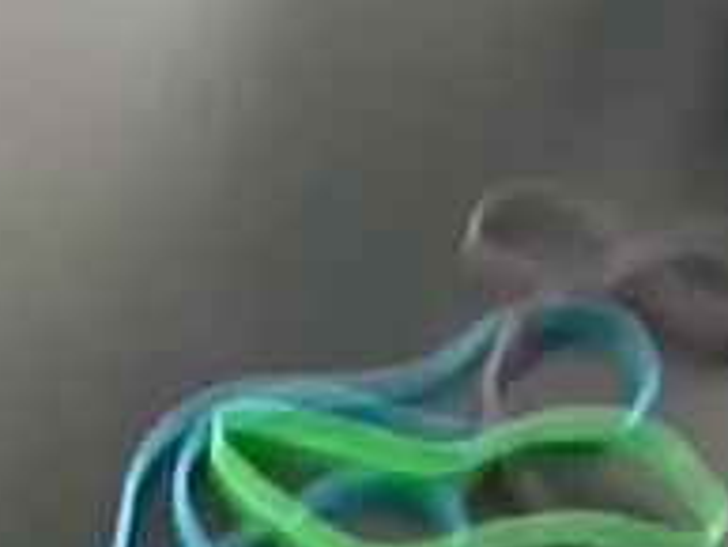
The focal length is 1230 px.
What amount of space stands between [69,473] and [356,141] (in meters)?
0.090

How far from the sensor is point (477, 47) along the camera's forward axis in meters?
0.263

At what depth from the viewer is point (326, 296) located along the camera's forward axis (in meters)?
0.212

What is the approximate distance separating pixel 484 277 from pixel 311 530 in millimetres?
60

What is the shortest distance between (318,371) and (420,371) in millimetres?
17

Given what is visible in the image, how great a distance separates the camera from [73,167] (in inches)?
9.01

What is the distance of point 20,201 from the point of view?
0.728ft

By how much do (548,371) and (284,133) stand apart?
72mm

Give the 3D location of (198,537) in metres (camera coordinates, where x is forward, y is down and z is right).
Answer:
(0.177, 0.039, -0.025)

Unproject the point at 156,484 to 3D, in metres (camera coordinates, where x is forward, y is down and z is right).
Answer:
(0.183, 0.032, -0.032)

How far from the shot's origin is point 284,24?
26.3 cm

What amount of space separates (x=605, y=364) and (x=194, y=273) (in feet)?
0.234

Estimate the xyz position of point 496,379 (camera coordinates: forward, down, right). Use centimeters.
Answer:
(20.1, 1.8, 2.1)

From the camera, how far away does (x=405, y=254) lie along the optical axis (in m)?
0.219

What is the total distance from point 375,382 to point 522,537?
3.6 cm

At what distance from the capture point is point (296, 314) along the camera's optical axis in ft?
0.684

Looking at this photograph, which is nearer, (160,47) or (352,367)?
(352,367)

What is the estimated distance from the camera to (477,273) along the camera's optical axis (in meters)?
0.218

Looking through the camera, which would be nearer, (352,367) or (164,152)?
(352,367)

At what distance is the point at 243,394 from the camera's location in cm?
19.6
